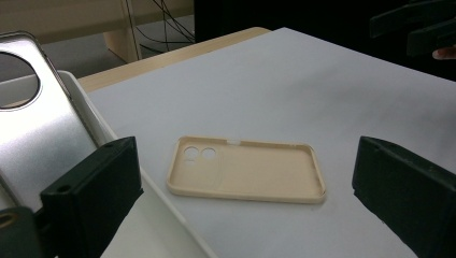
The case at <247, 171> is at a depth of 26.6 cm.
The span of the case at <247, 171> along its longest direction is 17.2 cm.
